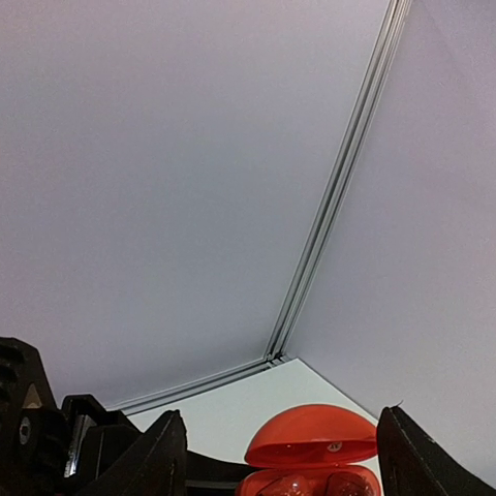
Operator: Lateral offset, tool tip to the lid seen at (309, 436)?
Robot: right 0.8 cm
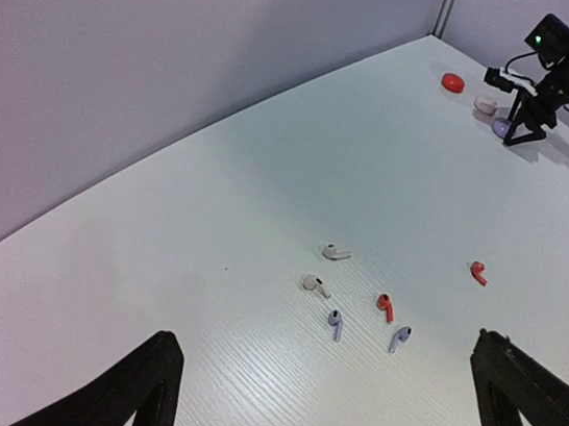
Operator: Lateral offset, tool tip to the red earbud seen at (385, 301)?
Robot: right 6.3 cm
